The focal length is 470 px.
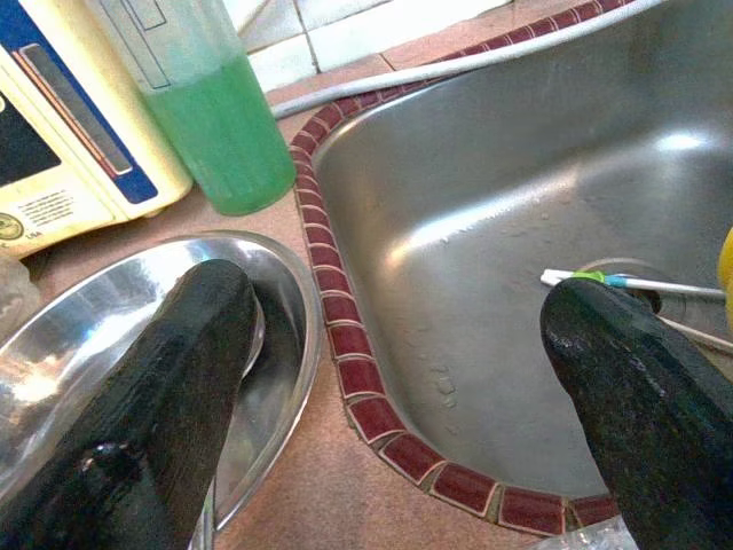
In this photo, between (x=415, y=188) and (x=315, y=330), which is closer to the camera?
(x=315, y=330)

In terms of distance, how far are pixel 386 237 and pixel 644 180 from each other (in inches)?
9.99

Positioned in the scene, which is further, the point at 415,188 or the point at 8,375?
the point at 415,188

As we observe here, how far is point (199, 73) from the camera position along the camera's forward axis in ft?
0.755

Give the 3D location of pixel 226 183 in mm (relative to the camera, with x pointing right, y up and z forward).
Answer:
(-84, 53, 271)

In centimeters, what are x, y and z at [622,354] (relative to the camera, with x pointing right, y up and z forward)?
(4.1, -1.3, 7.5)

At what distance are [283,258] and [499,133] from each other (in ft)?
0.932

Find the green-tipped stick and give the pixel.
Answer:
[619, 282]

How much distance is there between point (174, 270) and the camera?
0.222 m

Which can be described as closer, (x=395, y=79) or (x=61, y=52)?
(x=61, y=52)

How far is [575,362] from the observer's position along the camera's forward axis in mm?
88

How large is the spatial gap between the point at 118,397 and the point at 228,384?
24 mm

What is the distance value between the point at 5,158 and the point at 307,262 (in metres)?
0.166

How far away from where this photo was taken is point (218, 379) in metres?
0.079

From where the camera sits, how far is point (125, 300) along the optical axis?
8.79 inches

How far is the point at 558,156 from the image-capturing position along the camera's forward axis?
1.426 ft

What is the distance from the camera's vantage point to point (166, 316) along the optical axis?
7.8 centimetres

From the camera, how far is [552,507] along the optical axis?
123 millimetres
